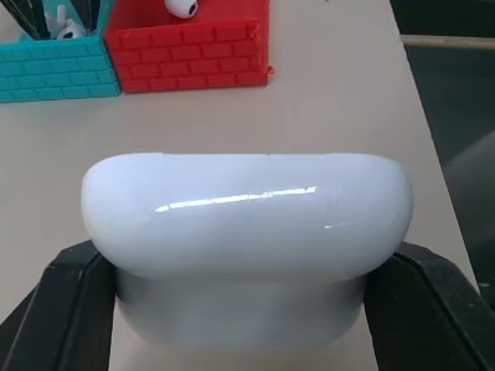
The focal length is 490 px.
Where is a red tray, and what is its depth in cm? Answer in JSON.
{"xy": [161, 52], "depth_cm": 21.7}
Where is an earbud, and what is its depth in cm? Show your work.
Location: (179, 0)
Endpoints: (165, 0), (196, 0)
Apparent span = 196 − 165 = 31 px
True span ≈ 1.6 cm
Depth = focal length × true span / apparent span = 490 × 1.6 / 31 = 25.3 cm
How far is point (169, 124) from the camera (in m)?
0.221
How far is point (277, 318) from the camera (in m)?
0.093
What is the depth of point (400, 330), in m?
0.081
